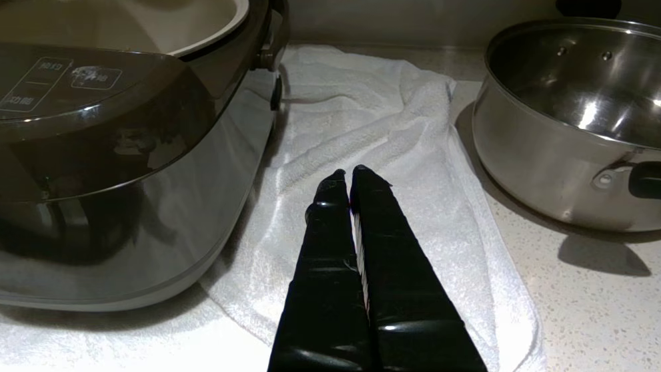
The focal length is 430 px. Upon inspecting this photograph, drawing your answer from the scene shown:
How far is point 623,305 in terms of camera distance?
14.60 inches

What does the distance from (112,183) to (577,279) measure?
386mm

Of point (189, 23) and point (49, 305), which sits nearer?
point (49, 305)

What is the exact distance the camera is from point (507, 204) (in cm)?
44.5

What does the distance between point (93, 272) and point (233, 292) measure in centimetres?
11.7

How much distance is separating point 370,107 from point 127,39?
286mm

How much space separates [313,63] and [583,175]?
0.363m

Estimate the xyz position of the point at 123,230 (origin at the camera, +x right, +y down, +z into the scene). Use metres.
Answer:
(-0.122, 0.026, 0.246)

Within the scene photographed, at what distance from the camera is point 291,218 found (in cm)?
40.5

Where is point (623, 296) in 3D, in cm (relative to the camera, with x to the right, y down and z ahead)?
(25.7, 9.8, 37.6)

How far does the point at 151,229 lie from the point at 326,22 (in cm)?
46.5

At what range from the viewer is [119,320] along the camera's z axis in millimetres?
328

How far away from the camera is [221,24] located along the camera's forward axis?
42.9 centimetres

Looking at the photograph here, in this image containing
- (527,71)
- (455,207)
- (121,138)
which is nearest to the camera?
(121,138)

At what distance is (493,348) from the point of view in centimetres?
32.2

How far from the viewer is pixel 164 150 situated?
9.38 inches

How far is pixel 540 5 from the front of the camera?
0.585m

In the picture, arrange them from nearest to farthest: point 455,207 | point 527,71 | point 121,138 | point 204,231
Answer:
point 121,138, point 204,231, point 455,207, point 527,71

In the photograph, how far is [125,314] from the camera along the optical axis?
332 mm

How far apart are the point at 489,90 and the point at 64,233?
0.382m

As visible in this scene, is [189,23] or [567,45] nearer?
[189,23]

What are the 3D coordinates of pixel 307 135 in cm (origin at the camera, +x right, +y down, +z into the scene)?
(-2.8, -5.8, 49.9)

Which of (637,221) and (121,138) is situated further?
(637,221)
